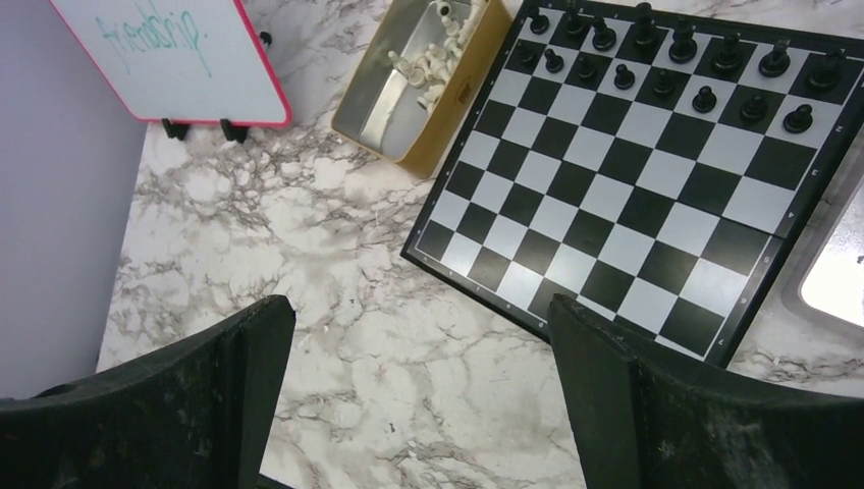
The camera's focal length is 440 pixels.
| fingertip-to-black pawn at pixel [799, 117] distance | 30.2 cm |
